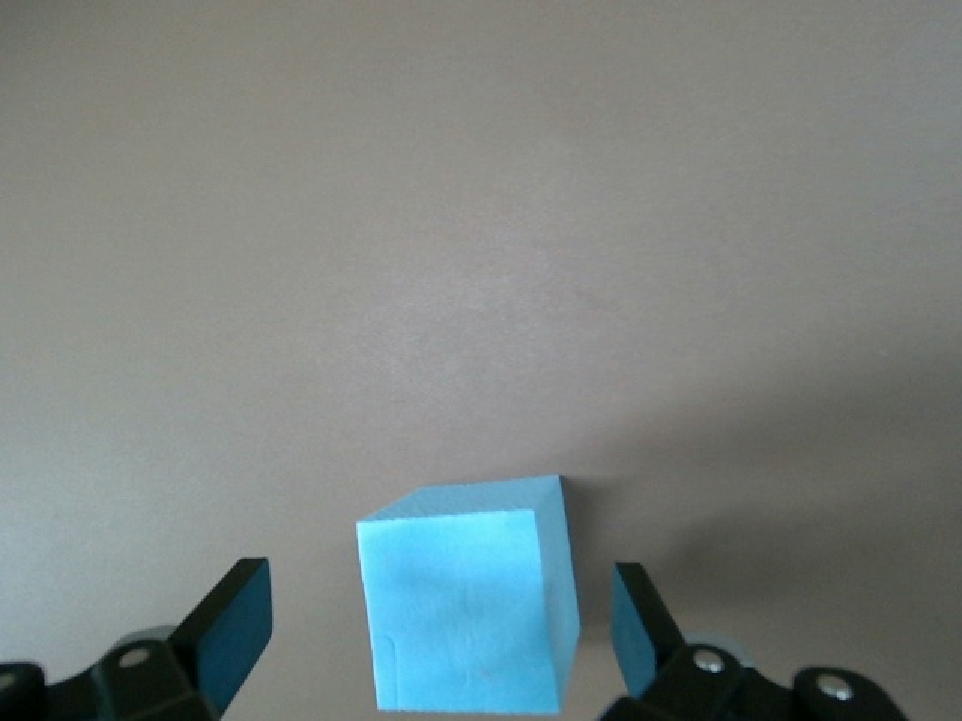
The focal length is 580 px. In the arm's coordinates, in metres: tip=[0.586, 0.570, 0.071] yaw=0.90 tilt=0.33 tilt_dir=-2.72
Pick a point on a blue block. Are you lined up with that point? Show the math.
Blue block: pixel (466, 564)
Where the gripper would land: (454, 567)
Gap right in the image ≈ 0.004 m
Gap up in the image ≈ 0.000 m
Image right, in the arm's axes = (cos(yaw), sin(yaw)) = (cos(0.90), sin(0.90)) = (0.622, 0.783)
Image up, in the arm's axes = (-sin(yaw), cos(yaw)) = (-0.783, 0.622)
Move = gap right · image right + gap up · image up = 0.004 · (0.622, 0.783) + 0.000 · (-0.783, 0.622) = (0.002, 0.003) m
Target = tip + move = (0.586, 0.570) + (0.002, 0.003) = (0.588, 0.573) m
Distance to move = √(0.002² + 0.003²) = 0.004 m
Lined up (within 0.02 m)? 0.004 < 0.02, so yes
